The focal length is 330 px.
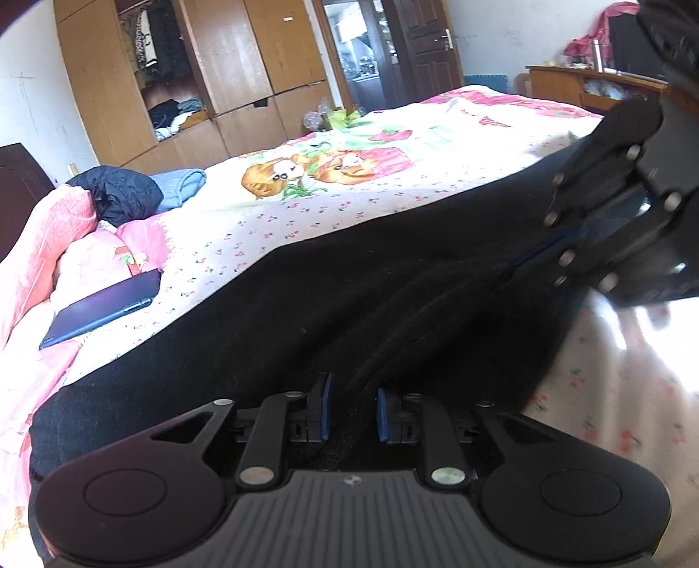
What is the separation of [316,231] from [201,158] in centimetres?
196.1

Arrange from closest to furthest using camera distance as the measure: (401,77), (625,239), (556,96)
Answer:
1. (625,239)
2. (556,96)
3. (401,77)

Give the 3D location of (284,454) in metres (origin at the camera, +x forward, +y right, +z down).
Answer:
(0.068, -0.016, 0.035)

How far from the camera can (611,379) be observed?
15.2 centimetres

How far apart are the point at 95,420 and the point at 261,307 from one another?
15.9 centimetres

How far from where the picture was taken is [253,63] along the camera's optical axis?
5.403ft

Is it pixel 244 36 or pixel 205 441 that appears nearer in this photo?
pixel 205 441

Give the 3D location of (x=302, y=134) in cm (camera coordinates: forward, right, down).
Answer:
(203.2, -34.2, -115.2)

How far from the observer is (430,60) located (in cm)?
221.9

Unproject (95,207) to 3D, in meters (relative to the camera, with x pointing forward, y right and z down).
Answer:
(0.648, -0.685, -0.252)

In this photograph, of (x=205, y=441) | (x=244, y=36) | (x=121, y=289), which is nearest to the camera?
(x=205, y=441)

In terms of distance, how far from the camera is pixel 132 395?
188mm

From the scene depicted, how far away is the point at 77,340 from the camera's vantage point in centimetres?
36.7

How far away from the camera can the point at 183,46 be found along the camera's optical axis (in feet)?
4.637

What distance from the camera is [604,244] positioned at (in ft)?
0.367

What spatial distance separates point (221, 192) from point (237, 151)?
152.5 centimetres

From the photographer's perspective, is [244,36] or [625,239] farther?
[244,36]

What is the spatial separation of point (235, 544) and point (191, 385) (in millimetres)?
172

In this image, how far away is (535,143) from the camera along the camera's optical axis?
53.7 centimetres

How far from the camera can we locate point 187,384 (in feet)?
0.622

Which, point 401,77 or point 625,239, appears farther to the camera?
point 401,77

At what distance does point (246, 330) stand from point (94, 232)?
71.5 centimetres

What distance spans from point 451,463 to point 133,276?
0.639 metres
